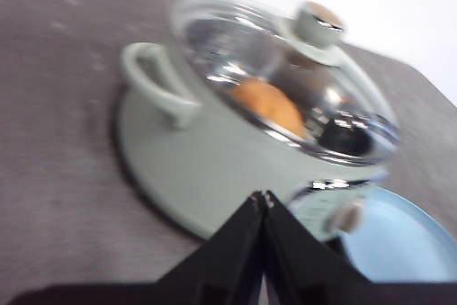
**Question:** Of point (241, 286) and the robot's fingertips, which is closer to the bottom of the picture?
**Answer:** Point (241, 286).

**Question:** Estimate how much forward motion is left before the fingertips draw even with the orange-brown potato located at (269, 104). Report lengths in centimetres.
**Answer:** 23.9 centimetres.

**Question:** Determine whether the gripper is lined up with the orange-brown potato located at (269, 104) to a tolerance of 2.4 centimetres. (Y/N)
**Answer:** N.

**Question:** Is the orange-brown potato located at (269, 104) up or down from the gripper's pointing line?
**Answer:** Down.

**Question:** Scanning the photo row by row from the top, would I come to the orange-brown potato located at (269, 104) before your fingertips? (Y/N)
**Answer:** Y.

